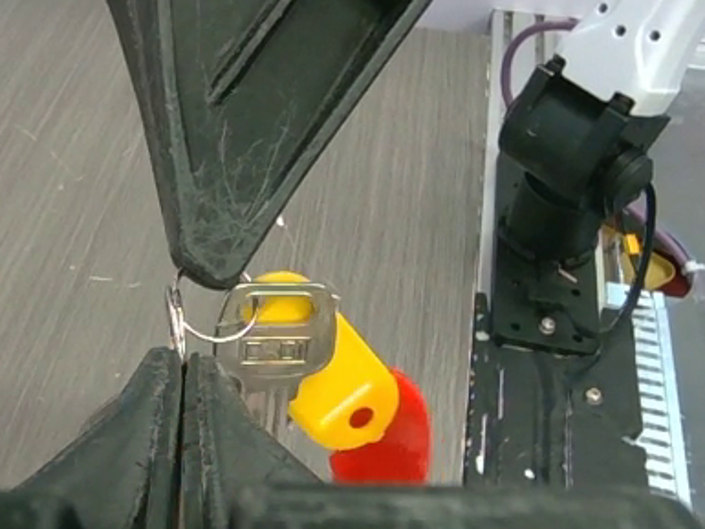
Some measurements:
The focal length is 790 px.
Is pixel (178, 11) more distant from the camera than 40cm? Return a boolean. Answer: False
Does pixel (103, 233) lie beyond 100cm of the camera? Return a boolean. Answer: False
Depth to pixel (629, 44), please. (Unit: cm) No need to be exact. Answer: 49cm.
